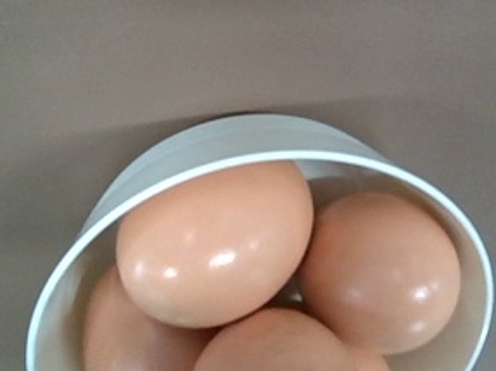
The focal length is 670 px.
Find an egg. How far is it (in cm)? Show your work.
Position in the image: (204, 251)
Endpoints: (123, 284), (311, 212)
Apparent size = √((311 - 123)² + (284 - 212)²) = 201 px
Physical size ≈ 4.6 cm
Depth = focal length × physical size / apparent size = 670 × 4.6 / 201 = 15.3 cm
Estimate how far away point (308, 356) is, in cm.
14.7
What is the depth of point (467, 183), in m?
0.22
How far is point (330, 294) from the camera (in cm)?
16.7
